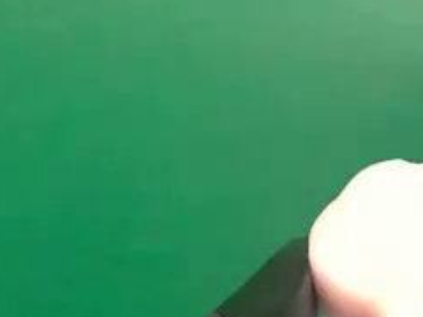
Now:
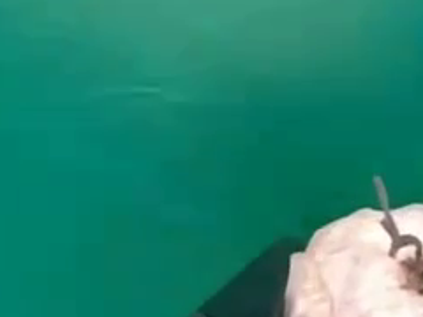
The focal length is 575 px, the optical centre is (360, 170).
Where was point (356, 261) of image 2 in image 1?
moved
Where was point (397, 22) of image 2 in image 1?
out of view
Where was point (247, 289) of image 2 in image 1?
on the gripper
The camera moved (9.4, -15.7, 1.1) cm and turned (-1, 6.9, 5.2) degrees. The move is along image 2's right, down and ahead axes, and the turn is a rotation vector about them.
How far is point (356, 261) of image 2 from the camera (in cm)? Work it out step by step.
Same point in image 1: it moved, so can't triangulate
Depth by eye ~ 8.7 cm
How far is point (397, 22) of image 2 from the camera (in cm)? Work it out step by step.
Same point in image 1: out of view, so can't triangulate
Depth by eye ~ 10.7 cm
